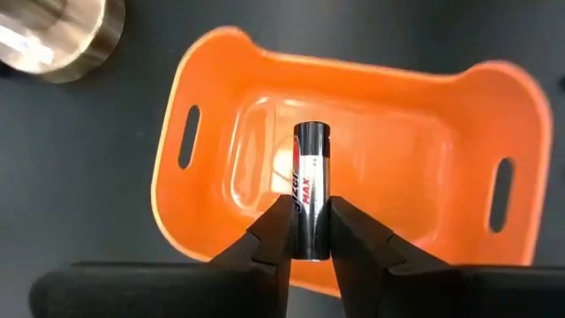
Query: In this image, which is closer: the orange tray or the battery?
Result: The battery.
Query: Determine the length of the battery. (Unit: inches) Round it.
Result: About 2 inches.
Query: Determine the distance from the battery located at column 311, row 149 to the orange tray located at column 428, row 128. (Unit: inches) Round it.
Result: About 4 inches.
